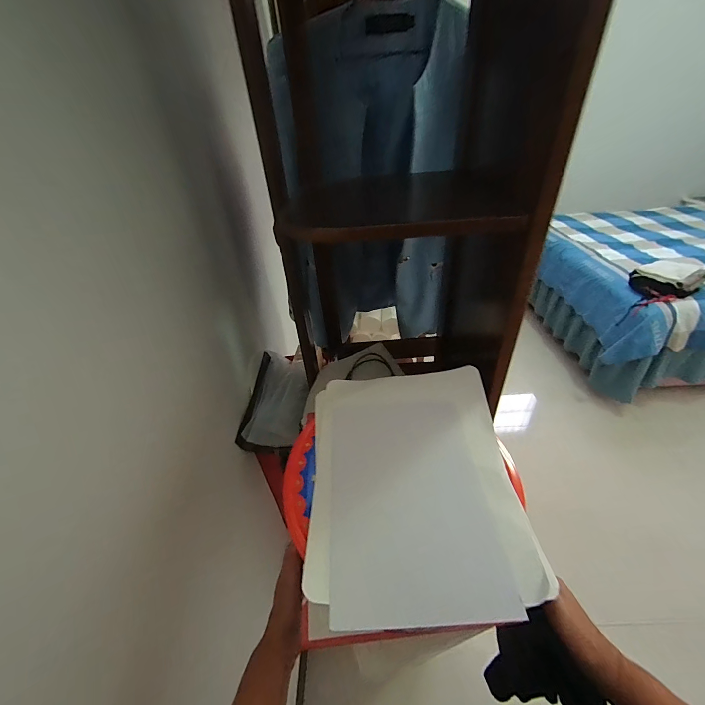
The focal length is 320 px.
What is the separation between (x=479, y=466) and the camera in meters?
0.334

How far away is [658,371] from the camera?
1.622 meters

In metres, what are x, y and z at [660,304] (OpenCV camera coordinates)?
(1.452, -0.228, 1.508)

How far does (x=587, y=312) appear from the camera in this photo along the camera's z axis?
1799 mm

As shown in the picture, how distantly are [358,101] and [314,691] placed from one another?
4.757 feet

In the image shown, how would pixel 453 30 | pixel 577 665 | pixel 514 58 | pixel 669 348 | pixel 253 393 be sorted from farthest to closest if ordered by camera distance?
pixel 669 348, pixel 253 393, pixel 453 30, pixel 514 58, pixel 577 665

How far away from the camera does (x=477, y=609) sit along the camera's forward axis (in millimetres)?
253

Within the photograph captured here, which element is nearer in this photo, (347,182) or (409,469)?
(409,469)

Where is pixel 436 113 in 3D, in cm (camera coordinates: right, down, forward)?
(13.5, -38.6, 51.7)

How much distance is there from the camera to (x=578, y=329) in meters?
1.924

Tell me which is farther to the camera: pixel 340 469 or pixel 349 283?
pixel 349 283

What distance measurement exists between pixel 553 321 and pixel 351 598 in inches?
93.96

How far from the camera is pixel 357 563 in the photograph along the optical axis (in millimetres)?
283

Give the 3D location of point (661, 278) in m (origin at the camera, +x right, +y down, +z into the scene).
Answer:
(1.491, -0.359, 1.545)

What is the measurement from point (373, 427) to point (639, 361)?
6.110 feet

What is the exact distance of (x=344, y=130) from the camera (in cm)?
56.2

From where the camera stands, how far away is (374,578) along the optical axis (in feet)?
0.906

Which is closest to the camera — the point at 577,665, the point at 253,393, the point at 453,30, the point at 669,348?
the point at 577,665

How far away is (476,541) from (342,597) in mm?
126

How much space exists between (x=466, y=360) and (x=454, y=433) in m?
0.309

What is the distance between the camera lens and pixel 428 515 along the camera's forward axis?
1.033 ft

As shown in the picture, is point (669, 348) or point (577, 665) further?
point (669, 348)

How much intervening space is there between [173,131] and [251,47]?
0.193 metres
